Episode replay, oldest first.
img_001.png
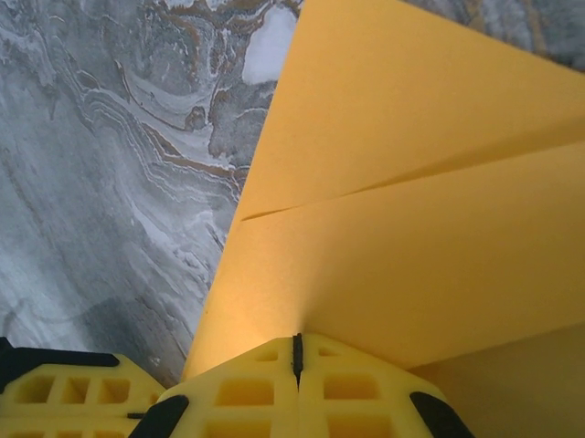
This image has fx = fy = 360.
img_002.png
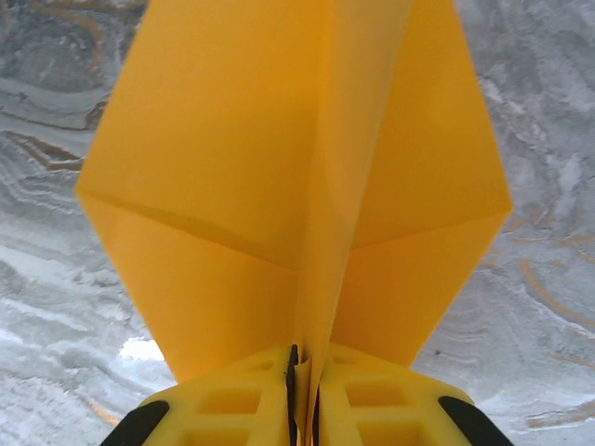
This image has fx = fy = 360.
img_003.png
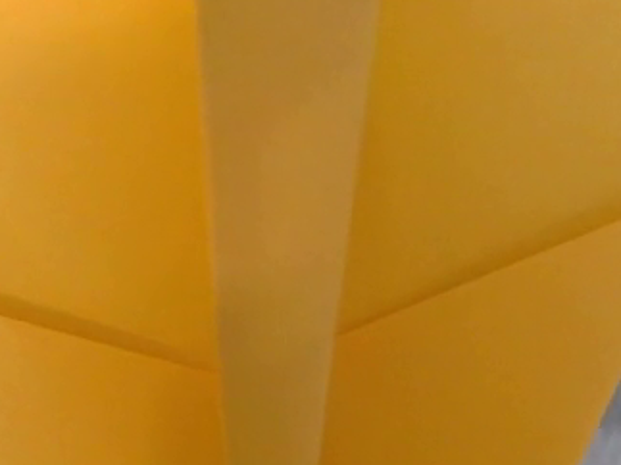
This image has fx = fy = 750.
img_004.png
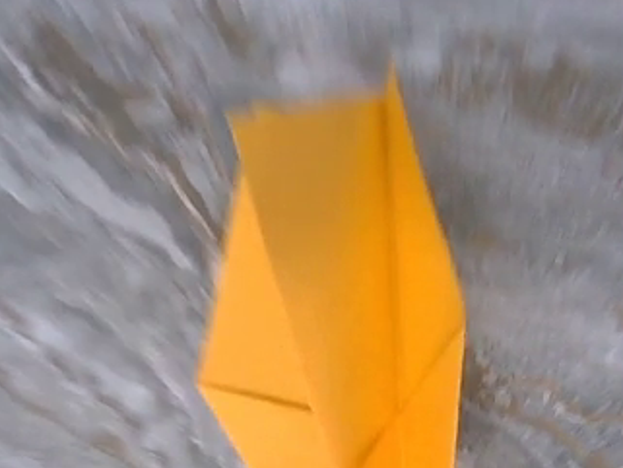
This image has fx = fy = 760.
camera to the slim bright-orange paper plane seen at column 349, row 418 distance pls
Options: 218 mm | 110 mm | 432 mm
218 mm

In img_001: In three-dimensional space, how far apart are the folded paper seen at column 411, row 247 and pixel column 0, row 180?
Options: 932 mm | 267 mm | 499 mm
267 mm

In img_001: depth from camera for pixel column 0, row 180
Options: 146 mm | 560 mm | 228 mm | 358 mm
228 mm

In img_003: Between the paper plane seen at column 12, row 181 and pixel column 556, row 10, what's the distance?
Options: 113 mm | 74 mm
74 mm

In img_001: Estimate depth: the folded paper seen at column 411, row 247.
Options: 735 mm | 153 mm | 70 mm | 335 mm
70 mm

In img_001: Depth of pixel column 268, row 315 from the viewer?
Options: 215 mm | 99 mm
99 mm

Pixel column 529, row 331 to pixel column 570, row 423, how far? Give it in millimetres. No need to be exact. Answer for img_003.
16 mm

